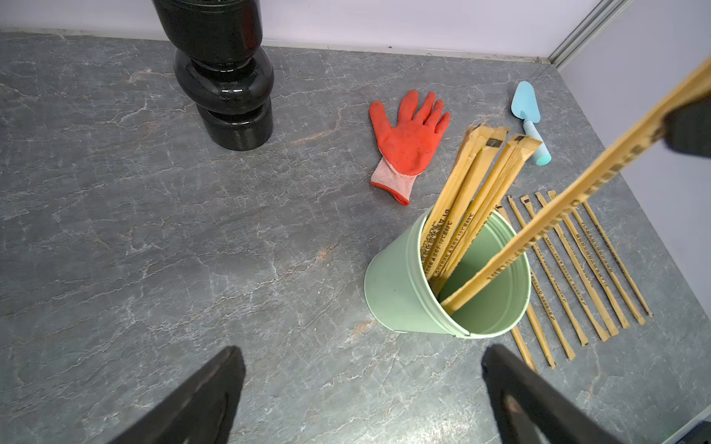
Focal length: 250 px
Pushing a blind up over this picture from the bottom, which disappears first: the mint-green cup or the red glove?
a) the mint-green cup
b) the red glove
a)
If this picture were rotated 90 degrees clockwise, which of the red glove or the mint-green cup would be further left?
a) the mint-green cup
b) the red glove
a)
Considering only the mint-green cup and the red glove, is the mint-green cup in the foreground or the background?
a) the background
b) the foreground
b)
